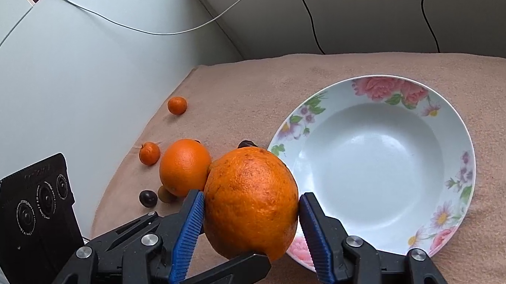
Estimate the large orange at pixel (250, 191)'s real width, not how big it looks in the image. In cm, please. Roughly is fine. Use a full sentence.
For the large orange at pixel (250, 191), the width is 5 cm.
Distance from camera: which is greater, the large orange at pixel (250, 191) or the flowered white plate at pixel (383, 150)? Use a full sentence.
Of the large orange at pixel (250, 191) and the flowered white plate at pixel (383, 150), the camera is farther from the flowered white plate.
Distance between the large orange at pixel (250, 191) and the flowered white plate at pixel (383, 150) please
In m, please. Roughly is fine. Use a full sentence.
The estimated distance from the flowered white plate at pixel (383, 150) to the large orange at pixel (250, 191) is 0.14 m.
